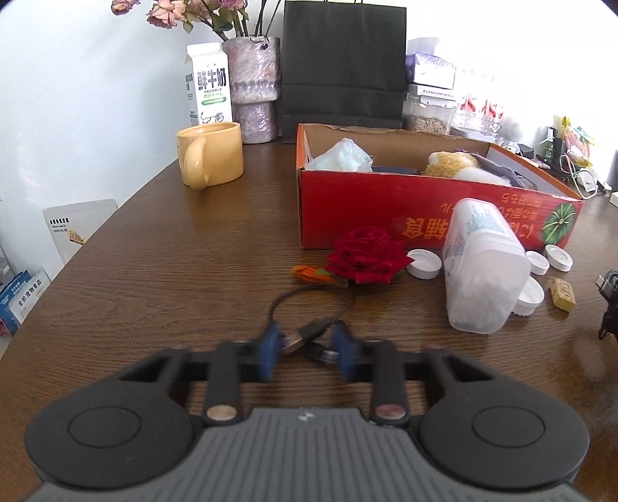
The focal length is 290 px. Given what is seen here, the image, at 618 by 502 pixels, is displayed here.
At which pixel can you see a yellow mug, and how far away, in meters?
(211, 158), 0.347 meters

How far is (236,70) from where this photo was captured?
47.1cm

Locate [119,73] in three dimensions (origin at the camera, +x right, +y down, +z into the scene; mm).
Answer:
(-507, -497, 533)

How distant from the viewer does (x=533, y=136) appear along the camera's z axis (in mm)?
618

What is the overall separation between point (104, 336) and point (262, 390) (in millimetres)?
122

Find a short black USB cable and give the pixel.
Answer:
(309, 332)

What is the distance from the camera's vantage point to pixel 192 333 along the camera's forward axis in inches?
6.74

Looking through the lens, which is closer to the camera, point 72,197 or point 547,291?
point 547,291

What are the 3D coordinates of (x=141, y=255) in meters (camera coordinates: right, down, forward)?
(-0.155, -0.002, 0.240)

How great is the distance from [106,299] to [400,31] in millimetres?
640

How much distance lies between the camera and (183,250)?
248 millimetres

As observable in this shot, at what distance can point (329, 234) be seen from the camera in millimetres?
233

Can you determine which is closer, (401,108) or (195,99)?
(195,99)

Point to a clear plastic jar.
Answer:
[481,267]

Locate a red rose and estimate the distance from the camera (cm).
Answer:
[365, 256], 19.1 cm

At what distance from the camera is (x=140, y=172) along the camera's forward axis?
27.81 inches

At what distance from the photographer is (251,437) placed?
0.051 meters

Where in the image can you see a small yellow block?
(562, 294)

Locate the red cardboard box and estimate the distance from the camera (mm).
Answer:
(425, 216), 222 mm

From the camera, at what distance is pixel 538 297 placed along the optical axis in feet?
0.555

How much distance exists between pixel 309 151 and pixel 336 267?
0.860 feet

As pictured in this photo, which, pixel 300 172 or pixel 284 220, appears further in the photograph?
pixel 284 220

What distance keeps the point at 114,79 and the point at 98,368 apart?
2.590ft
